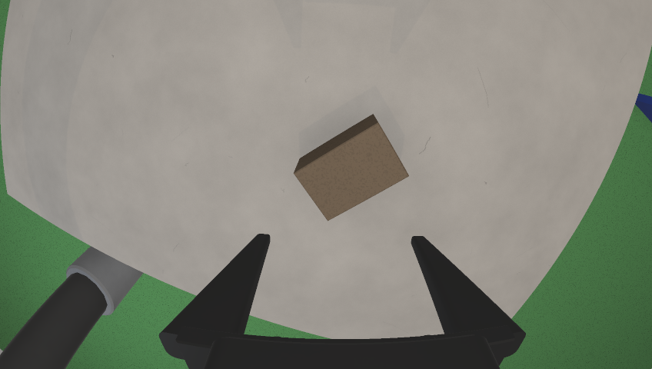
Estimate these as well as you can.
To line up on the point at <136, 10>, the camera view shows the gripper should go up.
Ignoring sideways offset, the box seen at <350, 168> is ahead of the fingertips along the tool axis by 95 mm.
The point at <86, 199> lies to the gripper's left.
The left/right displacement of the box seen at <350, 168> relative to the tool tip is 10 mm right.
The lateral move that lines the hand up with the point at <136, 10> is 177 mm left.
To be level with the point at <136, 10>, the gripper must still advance 137 mm.
